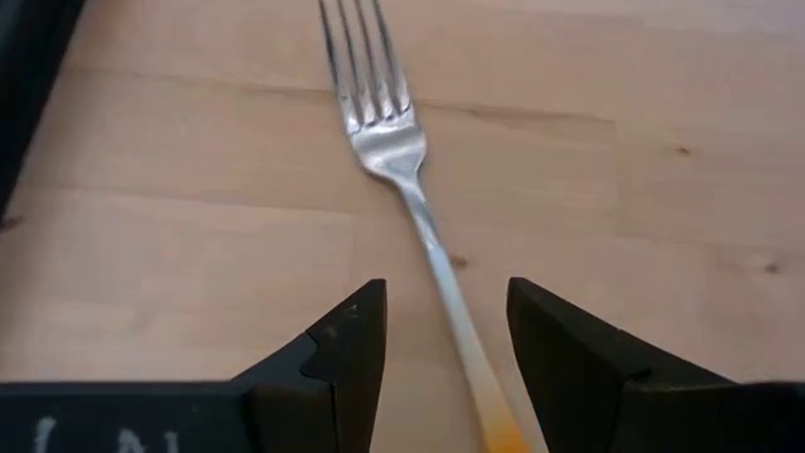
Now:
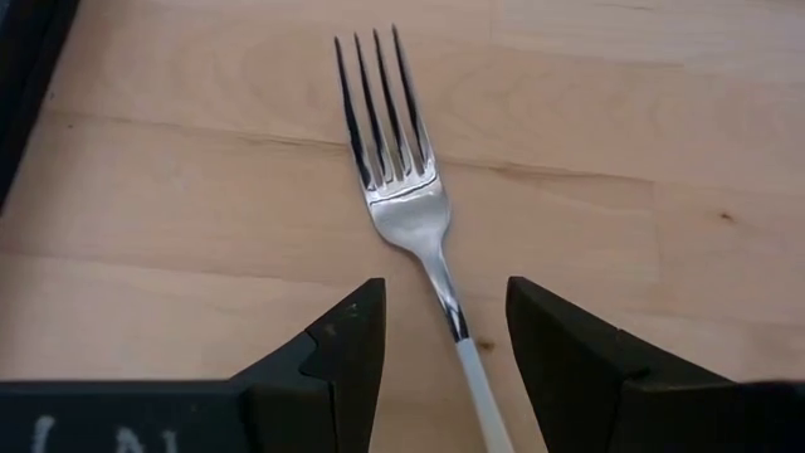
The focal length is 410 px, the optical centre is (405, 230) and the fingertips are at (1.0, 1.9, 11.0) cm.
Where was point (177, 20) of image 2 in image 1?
out of view
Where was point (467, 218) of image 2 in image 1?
[442, 153]
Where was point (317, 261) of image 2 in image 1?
[306, 191]
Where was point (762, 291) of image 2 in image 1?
[718, 216]
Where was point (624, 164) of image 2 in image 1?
[586, 105]
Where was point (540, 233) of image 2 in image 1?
[510, 165]
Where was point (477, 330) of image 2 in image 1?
[451, 248]
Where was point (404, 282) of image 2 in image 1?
[383, 207]
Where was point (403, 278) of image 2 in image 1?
[382, 204]
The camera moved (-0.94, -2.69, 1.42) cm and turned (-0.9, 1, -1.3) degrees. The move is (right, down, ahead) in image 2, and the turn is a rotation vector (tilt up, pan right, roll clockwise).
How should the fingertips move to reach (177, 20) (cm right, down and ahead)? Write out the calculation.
In image 1: out of view, so can't triangulate
Depth ≈ 14.7 cm
Right of the camera = (x - centre x) · depth / focal length = (177 - 405) · 14.7 / 410 = -8.2 cm
Down from the camera = (y - centre y) · depth / focal length = (20 - 230) · 14.7 / 410 = -7.5 cm
Offset = (right, down, depth) - fingertips = (-8.2, -7.5, 14.7) - (1.0, 1.9, 11.0) = (-9.2, -9.4, 3.7) cm
Between the fingers? no
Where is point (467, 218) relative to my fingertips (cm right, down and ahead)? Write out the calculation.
In image 1: (442, 153)
Lens distortion: small
With the camera's turn undone = (442, 153) rotated by (0.9, -1, 1.3) degrees = (437, 147)
Shift in y = 147 - 218 = -71 px
Pixels from centre = 147 - 230 = -83 px
Depth = (focal length · move down - pixels from centre · move ahead) / shift = (410 · (-2.69) - (-83) · 1.42) / (-71) = (-1102.9 - (-117.86)) / (-71) = -985.04 / (-71) = 13.9 cm
Right of the camera = (x - centre x) · depth / focal length = (467 - 405) · 13.9 / 410 = 2.1 cm
Down from the camera = (y - centre y) · depth / focal length = (218 - 230) · 13.9 / 410 = -0.4 cm
Offset = (right, down, depth) - fingertips = (2.1, -0.4, 13.9) - (1.0, 1.9, 11.0) = (1.1, -2.3, 2.9) cm
Between the fingers? no
